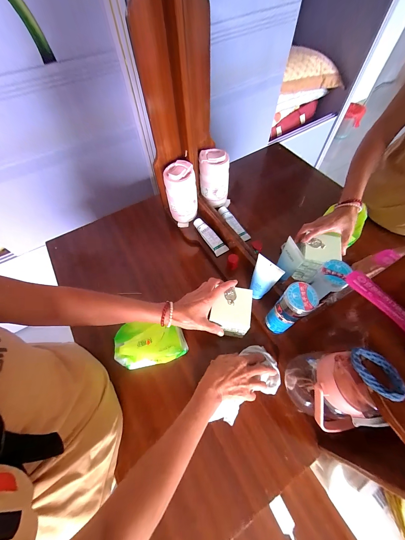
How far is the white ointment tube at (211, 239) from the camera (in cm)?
61.4
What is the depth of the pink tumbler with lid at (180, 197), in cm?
59.4
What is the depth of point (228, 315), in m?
0.422
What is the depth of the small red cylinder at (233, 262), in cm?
56.0
